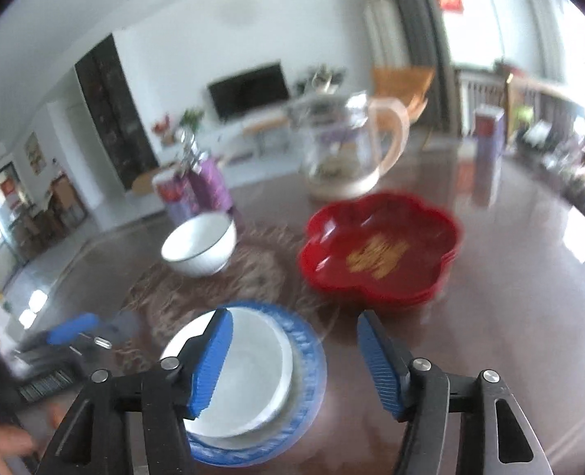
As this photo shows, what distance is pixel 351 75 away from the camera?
2.384 meters

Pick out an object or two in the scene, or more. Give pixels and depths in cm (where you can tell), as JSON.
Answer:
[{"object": "white plate", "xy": [247, 382]}, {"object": "red dish", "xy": [378, 250], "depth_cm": 28.5}]

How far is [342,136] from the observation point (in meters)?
0.387

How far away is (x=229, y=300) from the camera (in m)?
0.310

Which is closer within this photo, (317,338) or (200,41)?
(317,338)

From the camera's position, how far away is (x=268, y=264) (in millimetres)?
348

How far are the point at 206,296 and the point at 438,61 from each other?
256.5 centimetres

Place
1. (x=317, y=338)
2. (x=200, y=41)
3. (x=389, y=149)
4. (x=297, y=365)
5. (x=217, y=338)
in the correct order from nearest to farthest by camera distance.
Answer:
(x=217, y=338) → (x=297, y=365) → (x=317, y=338) → (x=389, y=149) → (x=200, y=41)

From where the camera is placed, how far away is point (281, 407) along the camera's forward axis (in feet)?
0.506

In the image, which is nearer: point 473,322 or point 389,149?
point 473,322

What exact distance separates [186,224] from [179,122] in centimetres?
296.4

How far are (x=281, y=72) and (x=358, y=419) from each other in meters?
2.970

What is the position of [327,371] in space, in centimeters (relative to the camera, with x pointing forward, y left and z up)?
(20.3, -3.2, -12.0)

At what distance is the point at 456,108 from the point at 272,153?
6.525 feet

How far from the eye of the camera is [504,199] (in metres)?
0.319

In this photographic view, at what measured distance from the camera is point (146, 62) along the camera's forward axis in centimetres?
217.0

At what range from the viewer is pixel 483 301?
0.205 meters

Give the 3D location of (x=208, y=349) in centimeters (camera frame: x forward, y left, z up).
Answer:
(8.6, 3.2, -4.3)
